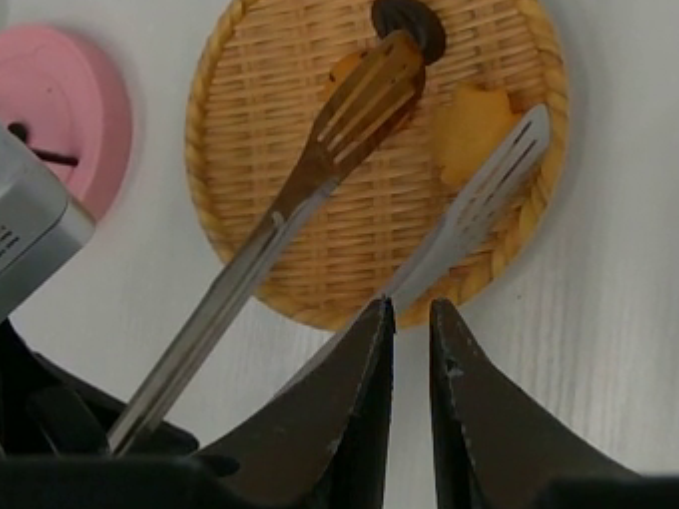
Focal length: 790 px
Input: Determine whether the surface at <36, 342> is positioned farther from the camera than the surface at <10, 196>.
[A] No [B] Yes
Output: [B] Yes
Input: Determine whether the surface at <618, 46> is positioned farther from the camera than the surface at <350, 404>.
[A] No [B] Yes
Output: [B] Yes
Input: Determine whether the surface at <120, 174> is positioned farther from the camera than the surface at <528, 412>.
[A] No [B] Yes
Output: [B] Yes
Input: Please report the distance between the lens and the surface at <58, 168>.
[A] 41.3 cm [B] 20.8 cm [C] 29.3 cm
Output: [A] 41.3 cm
